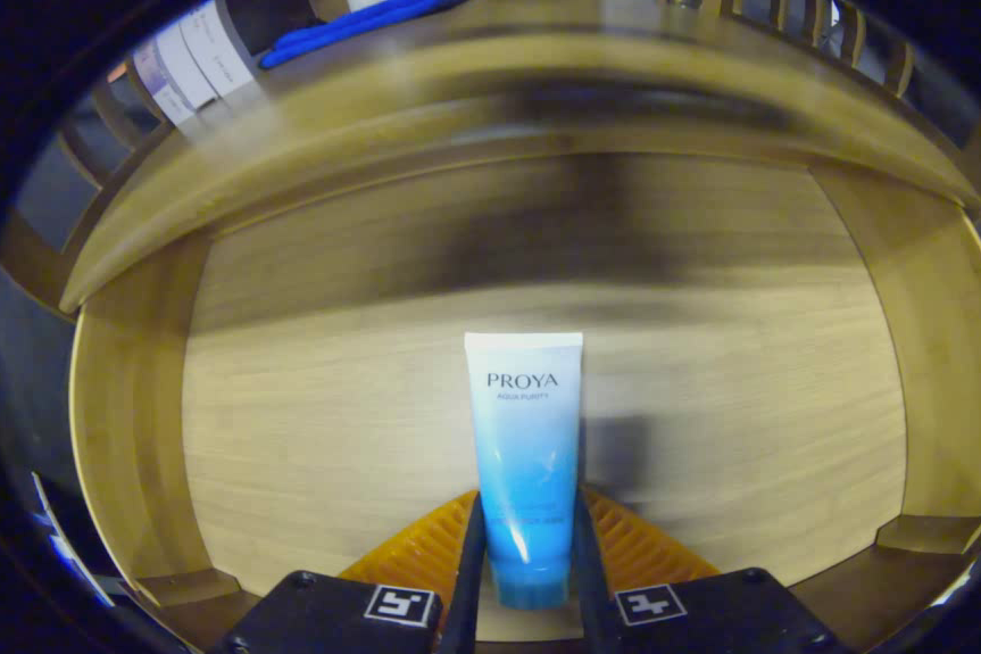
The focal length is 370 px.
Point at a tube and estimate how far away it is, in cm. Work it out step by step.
Location: (524, 448)
Edge pixels: (477, 471), (578, 471)
Size in the image = 578 - 477 = 101 px
Actual size ≈ 3.4 cm
Distance from the camera = focal length * actual size / size in the image = 370 * 3.4 / 101 = 12.5 cm
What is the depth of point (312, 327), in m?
0.18
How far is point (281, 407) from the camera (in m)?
0.17
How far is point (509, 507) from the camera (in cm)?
11.7
